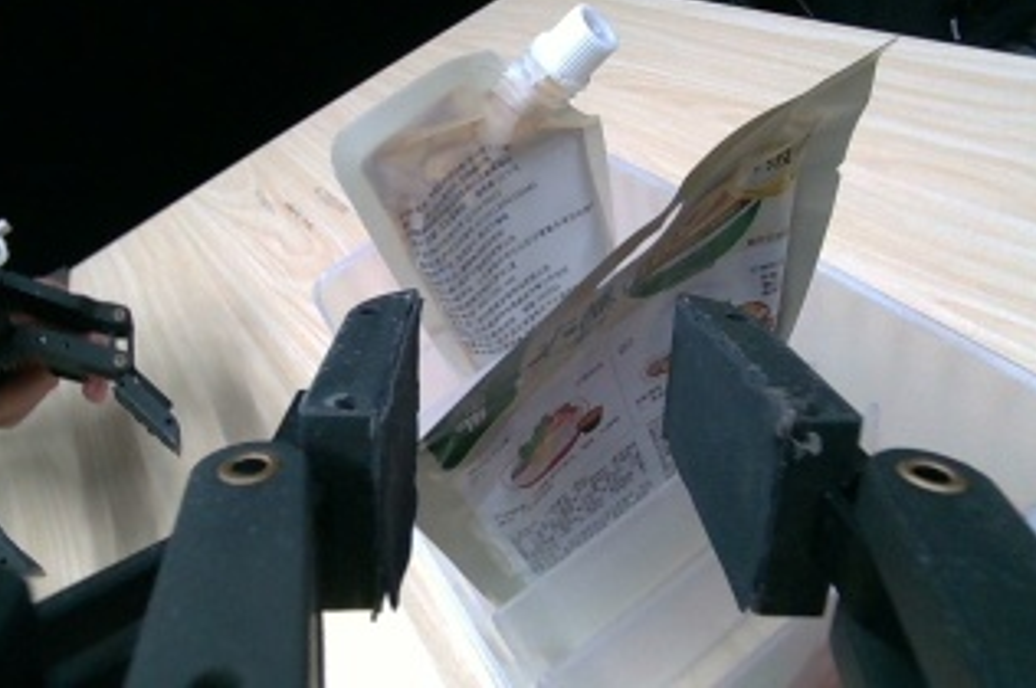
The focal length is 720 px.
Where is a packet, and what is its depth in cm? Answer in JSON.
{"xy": [467, 162], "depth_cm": 22.7}
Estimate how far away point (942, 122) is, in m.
0.37
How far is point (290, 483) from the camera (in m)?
0.07
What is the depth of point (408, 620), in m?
0.27
